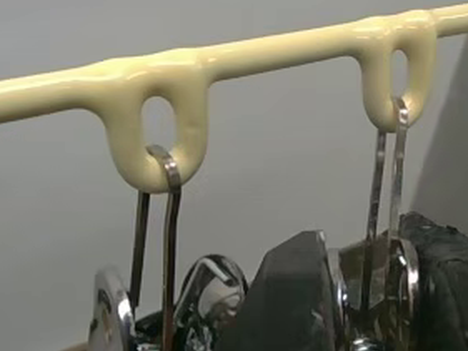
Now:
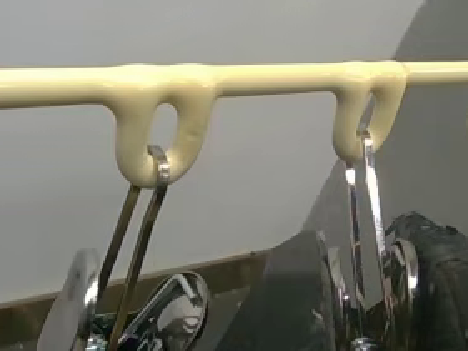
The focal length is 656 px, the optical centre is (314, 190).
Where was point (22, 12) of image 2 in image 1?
[102, 46]
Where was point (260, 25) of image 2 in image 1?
[331, 12]
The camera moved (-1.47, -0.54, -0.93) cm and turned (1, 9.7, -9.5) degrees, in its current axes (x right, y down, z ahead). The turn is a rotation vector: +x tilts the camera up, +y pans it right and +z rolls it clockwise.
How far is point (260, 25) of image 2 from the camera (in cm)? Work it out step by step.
Same point in image 1: (331, 12)
Lens distortion: small
Without the rotation = (331, 12) rotated by (-1, -9.7, 9.5) degrees = (248, 19)
Parallax in x = 248 − 260 = -12 px
Pixels from centre = 248 − 314 = -66 px
Depth = (focal length × move right − pixels from centre × move ahead) / parallax = (656 × (-1.47) − (-66) × (-0.93)) / (-12) = (-964.32 − 61.38) / (-12) = -1025.7 / (-12) = 85.5 cm
